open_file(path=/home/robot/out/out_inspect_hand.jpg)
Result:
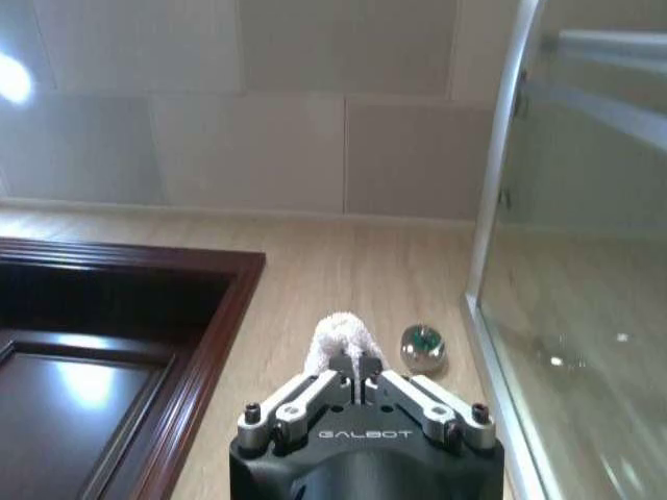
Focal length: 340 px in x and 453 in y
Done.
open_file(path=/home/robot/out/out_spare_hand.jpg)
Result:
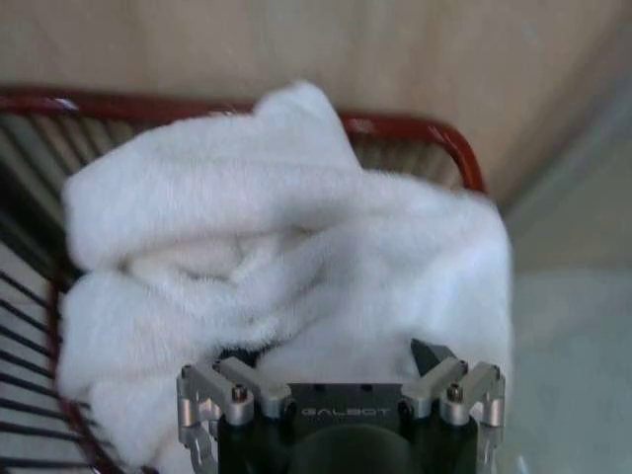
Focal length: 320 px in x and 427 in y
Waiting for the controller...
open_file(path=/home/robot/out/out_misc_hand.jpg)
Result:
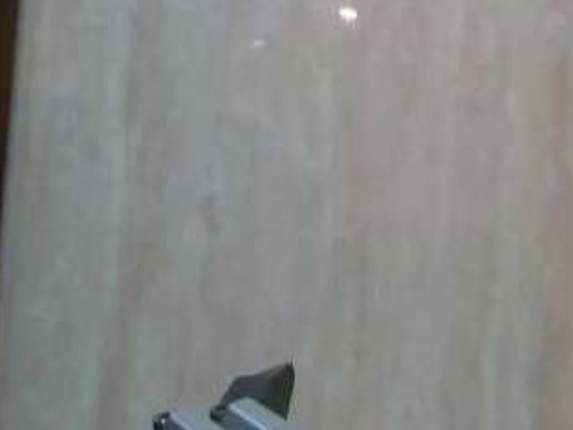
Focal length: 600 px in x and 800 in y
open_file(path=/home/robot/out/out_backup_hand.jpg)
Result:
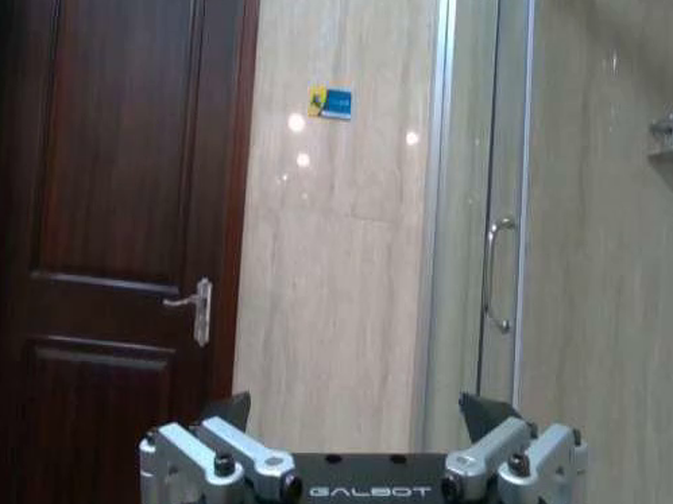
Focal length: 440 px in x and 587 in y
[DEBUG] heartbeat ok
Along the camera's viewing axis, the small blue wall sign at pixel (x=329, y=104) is 119.4 cm out.
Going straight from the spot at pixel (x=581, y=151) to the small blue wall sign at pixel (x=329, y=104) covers 69.4 cm.
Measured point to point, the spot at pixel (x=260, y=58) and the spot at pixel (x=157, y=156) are 37.0 cm apart.
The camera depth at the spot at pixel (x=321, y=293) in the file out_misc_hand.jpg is 42.8 cm.
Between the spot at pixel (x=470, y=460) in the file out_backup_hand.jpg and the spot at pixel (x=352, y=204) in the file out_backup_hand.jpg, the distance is 105.5 cm.
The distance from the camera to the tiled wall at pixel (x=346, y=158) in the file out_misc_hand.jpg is 42.5 cm.
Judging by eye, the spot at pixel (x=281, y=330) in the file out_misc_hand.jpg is 43.3 cm from the camera.
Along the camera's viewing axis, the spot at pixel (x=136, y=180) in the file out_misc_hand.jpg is 45.2 cm out.
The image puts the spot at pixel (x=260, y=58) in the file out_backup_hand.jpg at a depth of 119.2 cm.
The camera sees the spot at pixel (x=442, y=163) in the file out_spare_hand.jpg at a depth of 28.0 cm.
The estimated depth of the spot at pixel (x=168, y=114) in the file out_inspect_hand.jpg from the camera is 99.9 cm.
